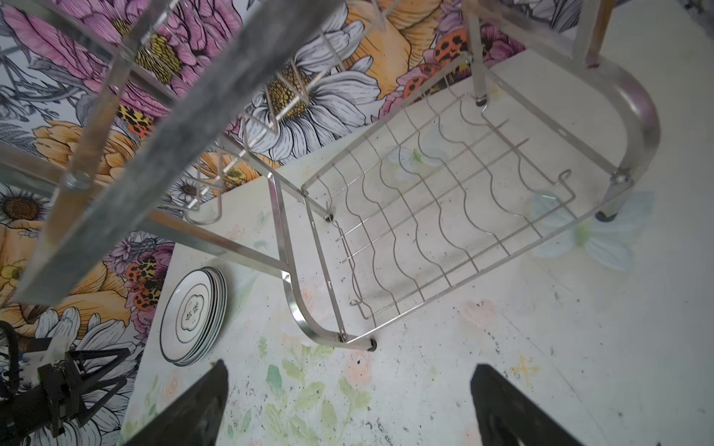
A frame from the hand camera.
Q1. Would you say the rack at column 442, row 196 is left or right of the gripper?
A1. right

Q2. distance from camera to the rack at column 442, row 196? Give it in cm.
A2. 37.6 centimeters

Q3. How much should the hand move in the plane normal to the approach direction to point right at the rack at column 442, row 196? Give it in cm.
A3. 14.4 centimeters right / 3.1 centimeters down

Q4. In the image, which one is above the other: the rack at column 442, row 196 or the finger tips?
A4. the rack at column 442, row 196

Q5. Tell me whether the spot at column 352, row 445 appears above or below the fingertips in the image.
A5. below

